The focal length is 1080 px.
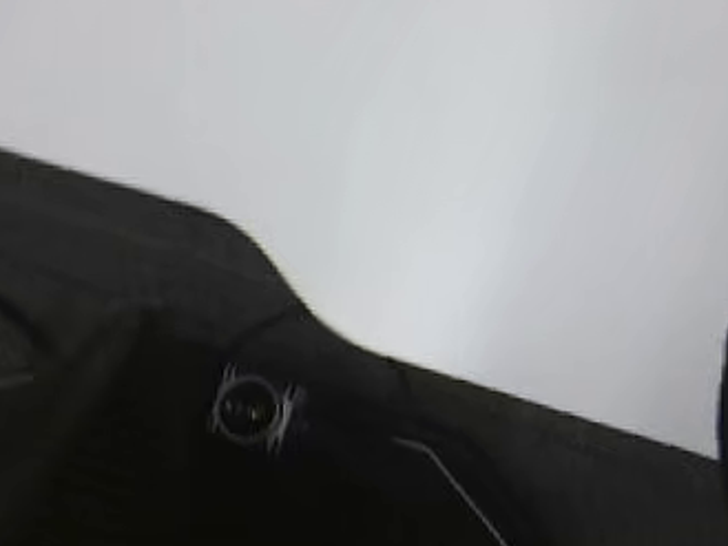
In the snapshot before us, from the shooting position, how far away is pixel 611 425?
0.291m

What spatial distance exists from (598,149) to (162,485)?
20.6 centimetres

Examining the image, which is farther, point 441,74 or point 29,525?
point 441,74

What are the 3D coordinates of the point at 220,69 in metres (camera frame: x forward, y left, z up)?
(0.323, 0.043, 0.061)

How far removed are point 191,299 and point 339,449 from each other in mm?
266

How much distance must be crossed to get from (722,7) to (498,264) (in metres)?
0.096

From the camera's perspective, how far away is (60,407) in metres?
0.097

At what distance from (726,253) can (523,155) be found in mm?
62

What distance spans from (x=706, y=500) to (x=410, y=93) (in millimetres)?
874

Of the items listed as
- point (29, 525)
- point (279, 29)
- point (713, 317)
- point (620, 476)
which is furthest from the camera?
point (620, 476)

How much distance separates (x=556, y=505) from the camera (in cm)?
110.5

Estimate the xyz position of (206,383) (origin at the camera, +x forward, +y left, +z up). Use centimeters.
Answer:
(105.6, 14.6, -10.2)

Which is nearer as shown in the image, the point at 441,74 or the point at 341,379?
the point at 441,74

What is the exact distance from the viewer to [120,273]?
3.949 feet

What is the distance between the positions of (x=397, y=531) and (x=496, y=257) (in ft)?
2.440

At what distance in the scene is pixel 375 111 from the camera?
31.2 cm

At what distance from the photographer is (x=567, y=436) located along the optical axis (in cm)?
110.3

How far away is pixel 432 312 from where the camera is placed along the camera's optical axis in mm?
304

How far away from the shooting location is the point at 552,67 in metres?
0.302

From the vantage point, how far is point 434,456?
1.043 meters

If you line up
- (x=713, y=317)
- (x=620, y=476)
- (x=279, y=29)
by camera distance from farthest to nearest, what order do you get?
(x=620, y=476) > (x=279, y=29) > (x=713, y=317)

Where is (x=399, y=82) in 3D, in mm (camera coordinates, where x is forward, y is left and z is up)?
(311, -10, 55)
